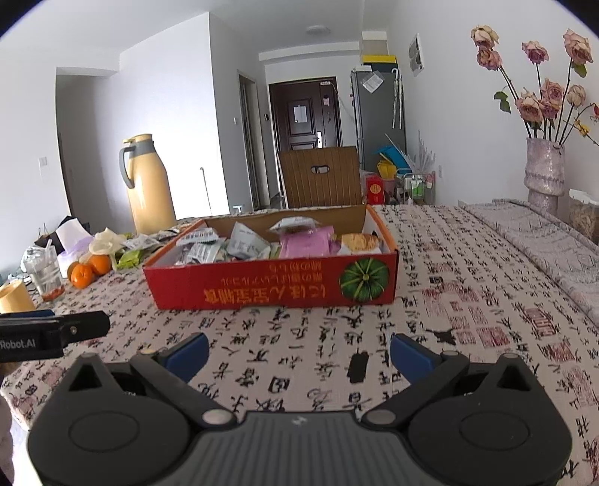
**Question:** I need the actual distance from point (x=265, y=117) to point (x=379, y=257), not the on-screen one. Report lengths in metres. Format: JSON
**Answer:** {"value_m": 4.64}

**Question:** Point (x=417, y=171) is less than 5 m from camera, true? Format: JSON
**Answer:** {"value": true}

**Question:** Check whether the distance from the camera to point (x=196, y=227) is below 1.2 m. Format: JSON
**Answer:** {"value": true}

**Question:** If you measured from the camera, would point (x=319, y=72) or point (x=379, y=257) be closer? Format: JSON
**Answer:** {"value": "point (x=379, y=257)"}

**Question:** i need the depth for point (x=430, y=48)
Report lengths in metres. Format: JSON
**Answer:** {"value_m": 1.37}

